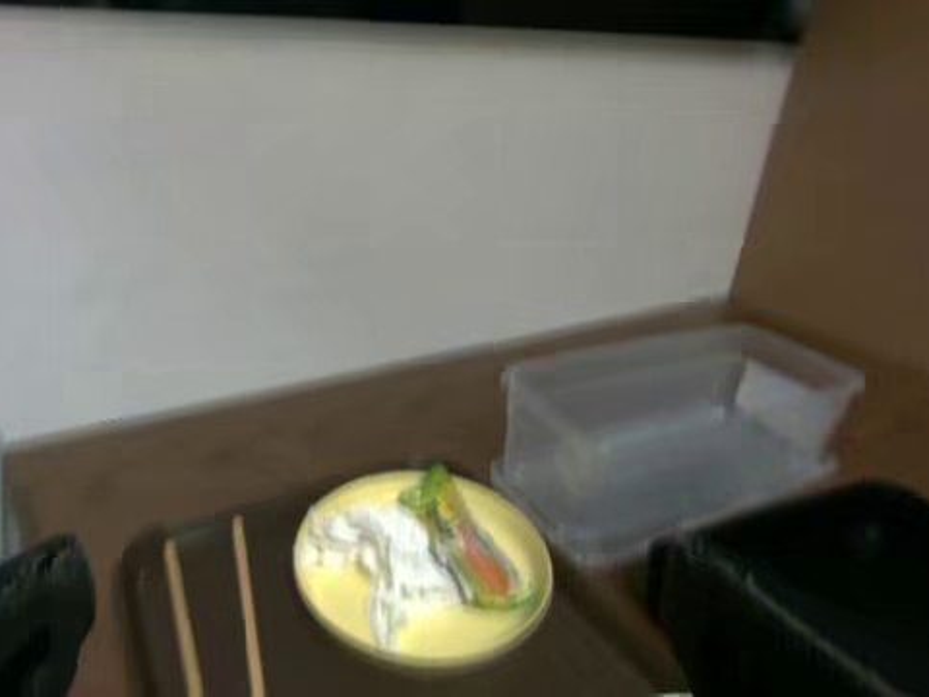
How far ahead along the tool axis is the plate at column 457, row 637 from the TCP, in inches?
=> 8.4
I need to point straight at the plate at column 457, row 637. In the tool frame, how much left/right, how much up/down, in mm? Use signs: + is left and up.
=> (-55, -276)
